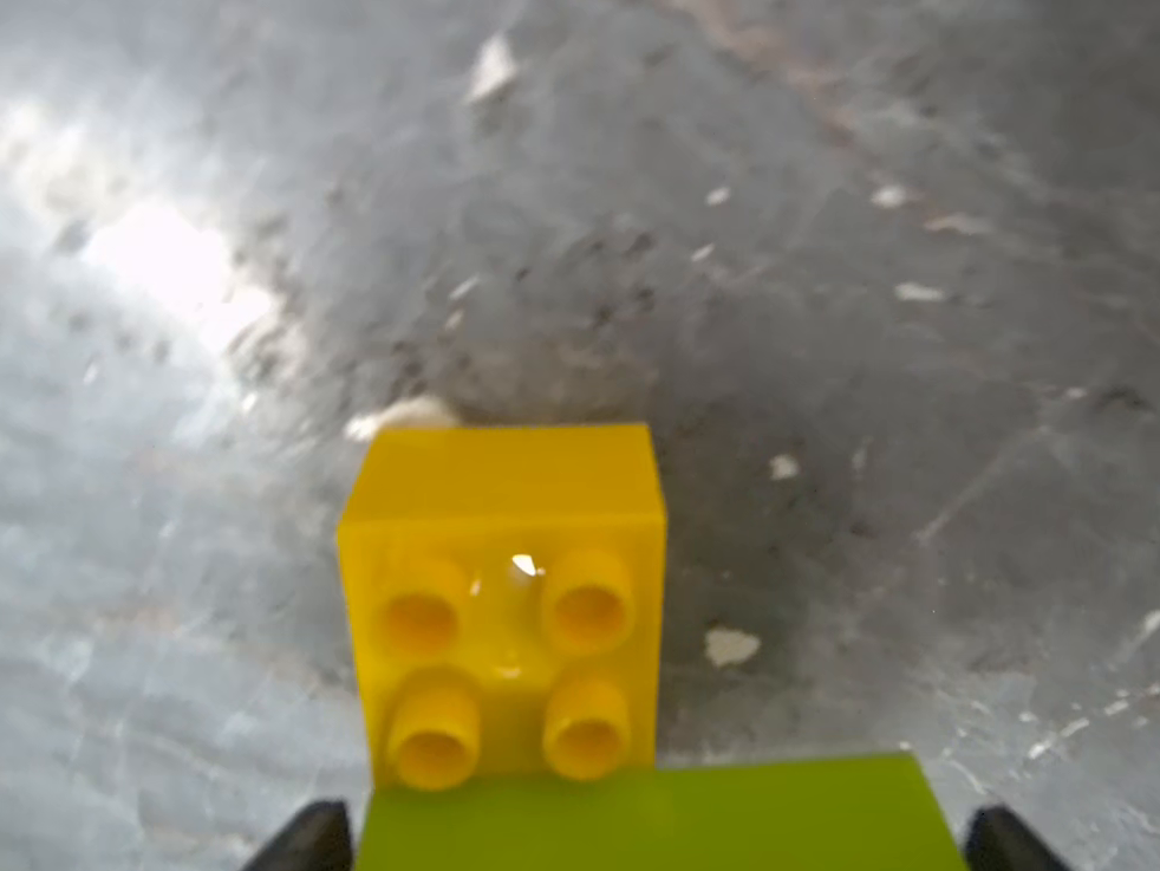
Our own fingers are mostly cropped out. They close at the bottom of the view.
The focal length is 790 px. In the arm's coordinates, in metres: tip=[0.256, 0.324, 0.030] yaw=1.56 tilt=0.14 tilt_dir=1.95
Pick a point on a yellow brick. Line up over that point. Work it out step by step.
Yellow brick: at (502, 527)
Spot straight below the gripper: (678, 843)
Offset right in the image ~ -0.017 m
Offset up in the image ~ 0.042 m
Image right, in the arm's axes = (cos(yaw), sin(yaw)) = (cos(1.56), sin(1.56)) = (0.011, 1.000)
Image up, in the arm's axes = (-sin(yaw), cos(yaw)) = (-1.000, 0.011)
Move = offset right * image right + offset up * image up = -0.017 * (0.011, 1.000) + 0.042 * (-1.000, 0.011) = (-0.042, -0.017) m
New position = tip + move = (0.256, 0.324) + (-0.042, -0.017) = (0.214, 0.307) m
Length of the move = sqrt((-0.042)**2 + (-0.017)**2) = 0.045 m
Lined up before moving (within 0.02 m)? 0.045 >= 0.02, so no
